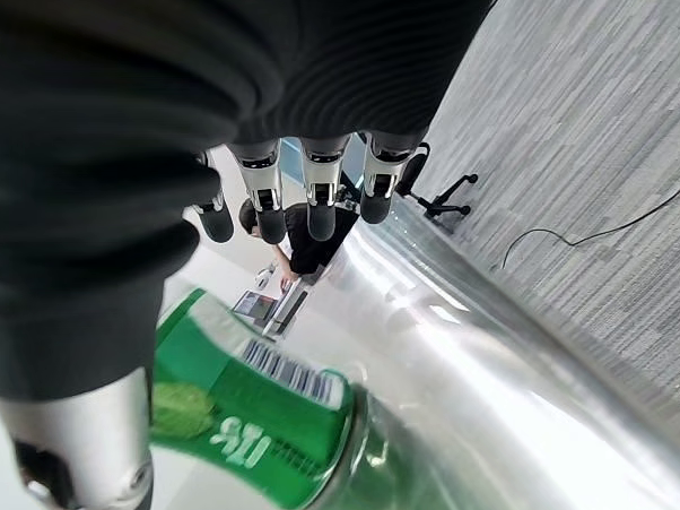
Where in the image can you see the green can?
(256, 408)

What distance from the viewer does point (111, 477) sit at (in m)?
0.059

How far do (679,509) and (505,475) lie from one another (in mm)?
39

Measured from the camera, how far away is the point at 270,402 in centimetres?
9.9

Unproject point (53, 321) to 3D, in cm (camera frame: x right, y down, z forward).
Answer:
(-3.8, 0.9, 4.4)

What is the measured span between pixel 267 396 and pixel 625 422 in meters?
0.099

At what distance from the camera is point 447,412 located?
0.140m

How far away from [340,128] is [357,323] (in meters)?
0.211

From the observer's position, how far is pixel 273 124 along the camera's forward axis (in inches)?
3.31

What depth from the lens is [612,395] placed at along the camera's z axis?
110mm

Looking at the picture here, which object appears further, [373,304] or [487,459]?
[373,304]

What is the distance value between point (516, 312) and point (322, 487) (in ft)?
0.358

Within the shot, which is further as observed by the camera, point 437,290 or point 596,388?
point 437,290

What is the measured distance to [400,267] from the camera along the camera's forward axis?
0.912 ft

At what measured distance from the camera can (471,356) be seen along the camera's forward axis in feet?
0.498

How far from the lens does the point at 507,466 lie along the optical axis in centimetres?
10.7

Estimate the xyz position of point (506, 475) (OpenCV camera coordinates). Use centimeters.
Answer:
(4.9, 6.5, 10.5)

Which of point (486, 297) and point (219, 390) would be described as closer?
point (219, 390)
